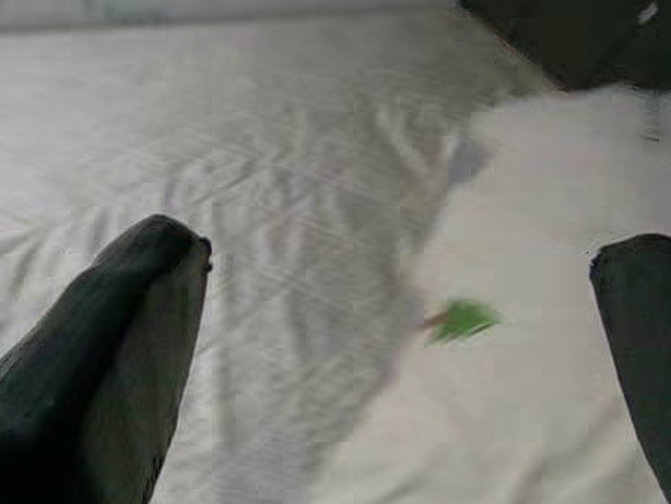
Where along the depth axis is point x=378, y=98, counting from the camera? 102.4 cm
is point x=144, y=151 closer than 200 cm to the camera Yep
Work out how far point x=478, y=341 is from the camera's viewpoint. 38.4 cm
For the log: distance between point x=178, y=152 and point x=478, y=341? 62.5 cm
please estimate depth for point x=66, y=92 106.5 cm
